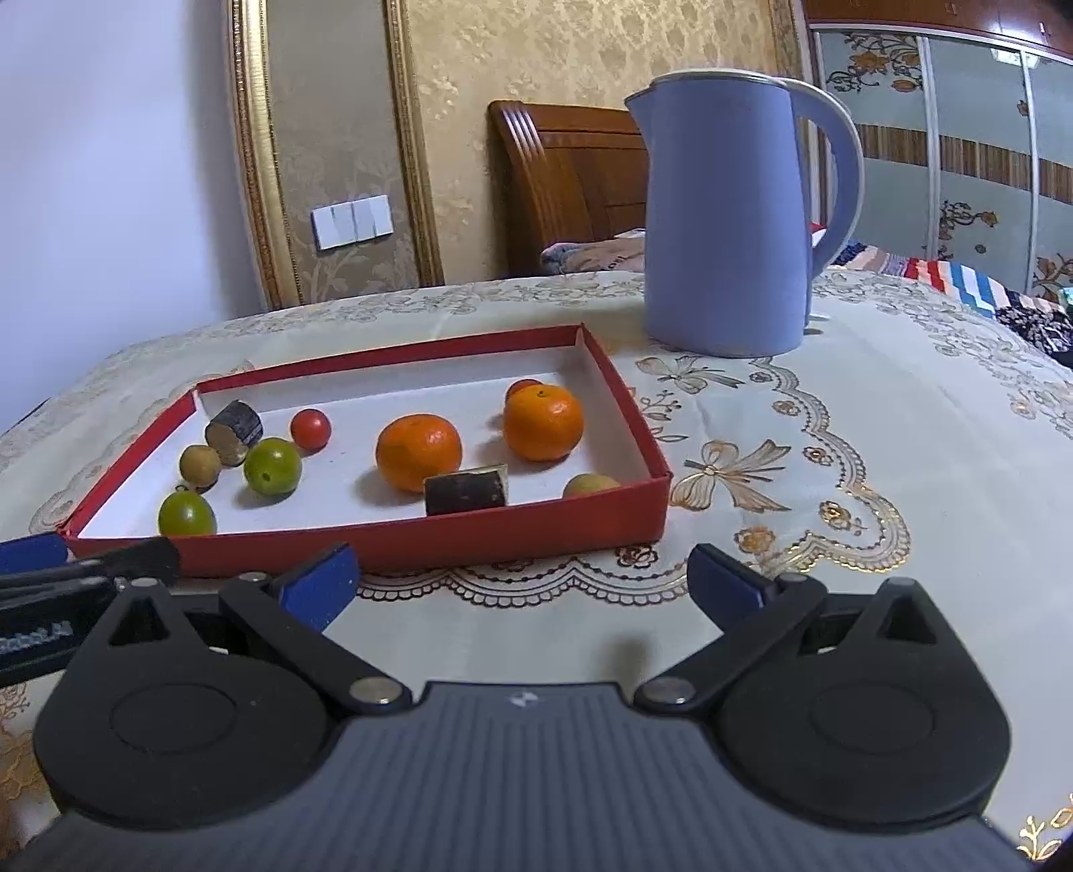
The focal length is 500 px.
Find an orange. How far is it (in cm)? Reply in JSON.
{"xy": [415, 446], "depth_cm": 24.1}
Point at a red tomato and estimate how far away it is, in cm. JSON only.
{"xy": [310, 428], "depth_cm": 29.6}
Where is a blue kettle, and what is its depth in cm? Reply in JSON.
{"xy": [731, 258], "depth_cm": 34.7}
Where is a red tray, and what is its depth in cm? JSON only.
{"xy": [460, 379], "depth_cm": 36.3}
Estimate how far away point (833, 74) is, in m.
2.306
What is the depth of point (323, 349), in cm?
48.5
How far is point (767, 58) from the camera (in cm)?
187.5
